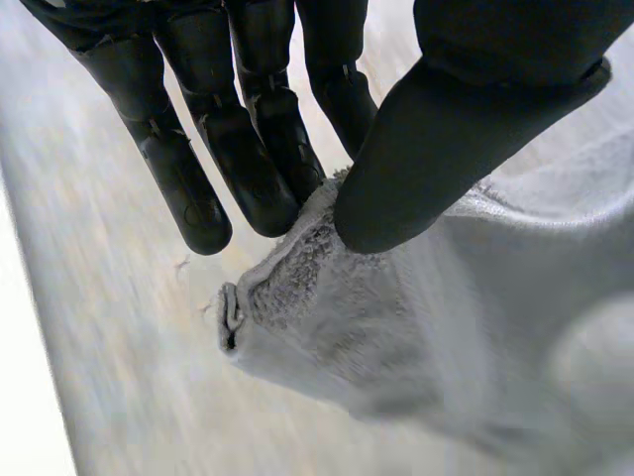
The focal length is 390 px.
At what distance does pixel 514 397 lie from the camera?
0.521 meters

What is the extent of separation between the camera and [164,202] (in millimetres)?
543

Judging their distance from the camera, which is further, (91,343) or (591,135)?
(591,135)

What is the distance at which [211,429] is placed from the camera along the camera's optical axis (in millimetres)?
487

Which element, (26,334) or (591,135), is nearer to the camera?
(26,334)

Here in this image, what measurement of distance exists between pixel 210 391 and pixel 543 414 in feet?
1.450

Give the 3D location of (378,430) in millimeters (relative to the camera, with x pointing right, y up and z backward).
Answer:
(78, -244, -497)

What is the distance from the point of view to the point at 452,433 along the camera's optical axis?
0.504m

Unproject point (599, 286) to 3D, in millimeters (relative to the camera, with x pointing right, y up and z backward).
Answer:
(409, -65, -559)

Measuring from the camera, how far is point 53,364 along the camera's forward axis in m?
0.494

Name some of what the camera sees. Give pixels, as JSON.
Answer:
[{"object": "towel", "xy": [416, 328]}]

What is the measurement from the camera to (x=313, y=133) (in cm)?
59.7

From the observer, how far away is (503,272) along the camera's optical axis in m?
0.556

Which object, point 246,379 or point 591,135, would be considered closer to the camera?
point 246,379

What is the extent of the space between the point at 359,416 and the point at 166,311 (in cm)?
28.6

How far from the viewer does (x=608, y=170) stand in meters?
0.600

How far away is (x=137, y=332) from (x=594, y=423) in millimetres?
621

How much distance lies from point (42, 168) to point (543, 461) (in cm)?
78.6
